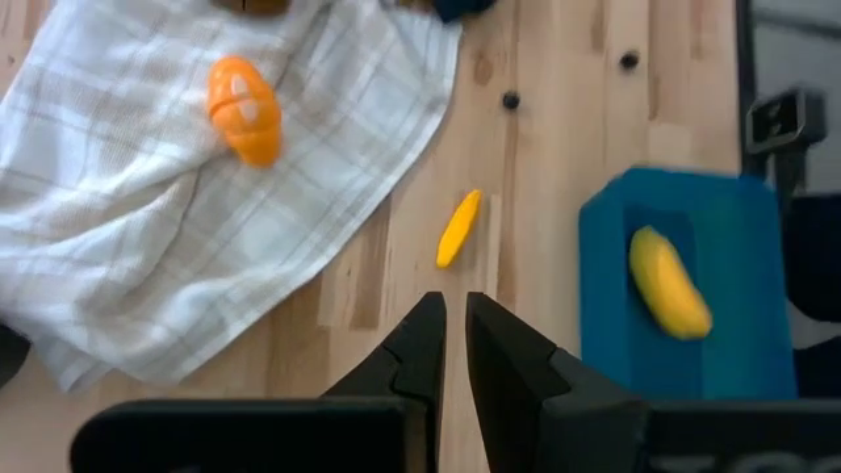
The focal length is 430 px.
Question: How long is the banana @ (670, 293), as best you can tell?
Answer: My estimate is 9 centimeters.

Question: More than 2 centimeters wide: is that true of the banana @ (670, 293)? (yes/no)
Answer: yes

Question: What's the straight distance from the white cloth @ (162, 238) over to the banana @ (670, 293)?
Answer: Straight line: 36 centimeters.

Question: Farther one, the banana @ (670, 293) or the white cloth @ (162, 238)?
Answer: Looks like the banana.

